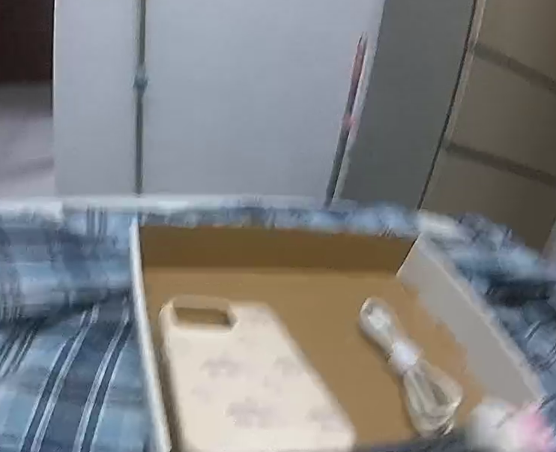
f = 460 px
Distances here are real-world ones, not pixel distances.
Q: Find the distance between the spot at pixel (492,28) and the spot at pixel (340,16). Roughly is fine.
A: 53 centimetres.
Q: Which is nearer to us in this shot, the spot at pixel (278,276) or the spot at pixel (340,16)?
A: The spot at pixel (278,276).
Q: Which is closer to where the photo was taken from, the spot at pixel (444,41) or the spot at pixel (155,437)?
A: The spot at pixel (155,437).
